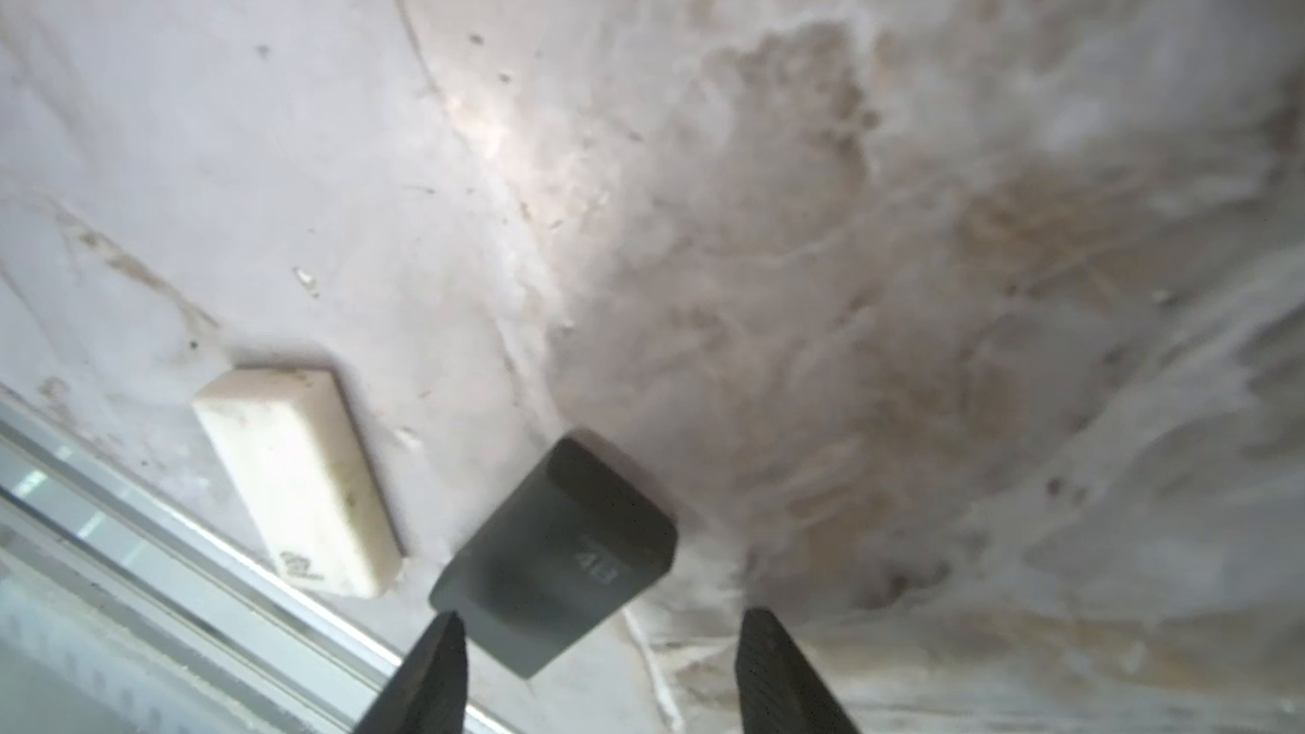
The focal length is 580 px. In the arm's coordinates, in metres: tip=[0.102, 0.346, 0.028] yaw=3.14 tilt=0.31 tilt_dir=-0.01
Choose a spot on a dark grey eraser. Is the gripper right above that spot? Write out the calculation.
Dark grey eraser: at (556, 560)
Where the gripper would land: (615, 622)
Gap right in the picture ~ -0.010 m
Gap up in the picture ~ 0.011 m
Picture right, in the arm's axes = (cos(yaw), sin(yaw)) = (cos(3.14), sin(3.14)) = (-1.000, 0.002)
Picture up, in the arm's axes = (-sin(yaw), cos(yaw)) = (-0.002, -1.000)
Move = gap right * picture right + gap up * picture up = -0.010 * (-1.000, 0.002) + 0.011 * (-0.002, -1.000) = (0.010, -0.011) m
Target = tip + move = (0.102, 0.346) + (0.010, -0.011) = (0.112, 0.335) m
Distance to move = sqrt(0.010**2 + (-0.011)**2) = 0.015 m
Lined up (within 0.02 m)? 0.015 < 0.02, so yes
